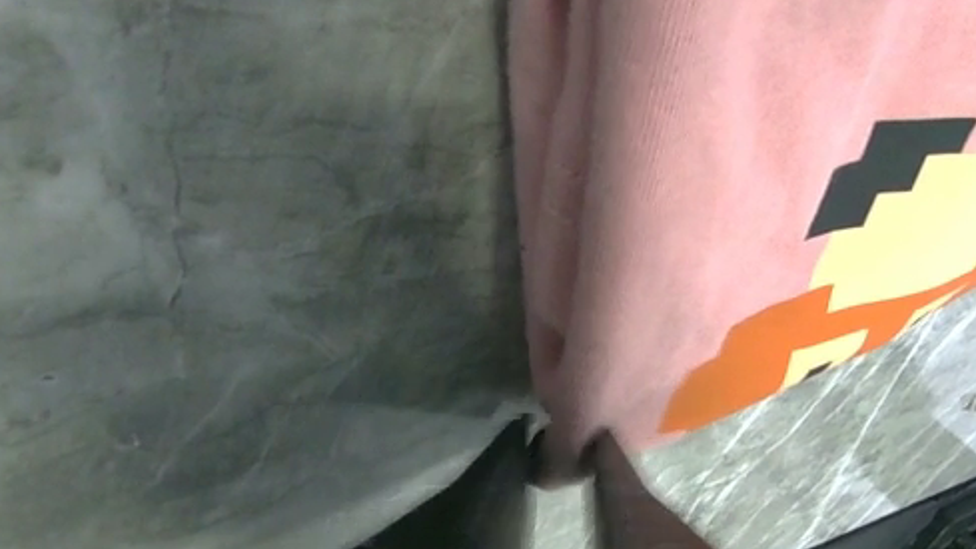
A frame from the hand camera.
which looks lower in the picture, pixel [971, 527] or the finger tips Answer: pixel [971, 527]
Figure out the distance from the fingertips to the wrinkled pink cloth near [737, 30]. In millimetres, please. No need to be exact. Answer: 83 mm
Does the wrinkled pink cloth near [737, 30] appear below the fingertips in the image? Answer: no
